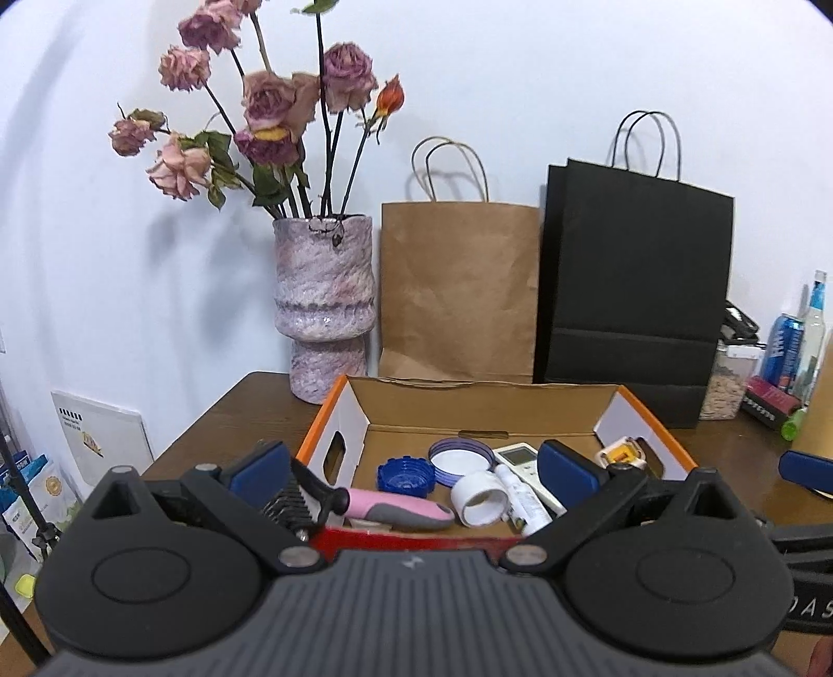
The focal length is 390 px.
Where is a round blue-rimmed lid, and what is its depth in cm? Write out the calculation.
Location: (406, 476)
Edges: (377, 470), (434, 480)
Size in pixels = sqrt((434 - 377)**2 + (480 - 470)**2) = 58 px
True size ~ 5.2 cm
Depth = focal length * true size / size in pixels = 390 * 5.2 / 58 = 35.0 cm
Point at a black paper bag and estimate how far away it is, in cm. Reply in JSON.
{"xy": [634, 250], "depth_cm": 39.1}
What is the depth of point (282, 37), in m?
0.425
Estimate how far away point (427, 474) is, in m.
0.339
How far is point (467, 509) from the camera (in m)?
0.294
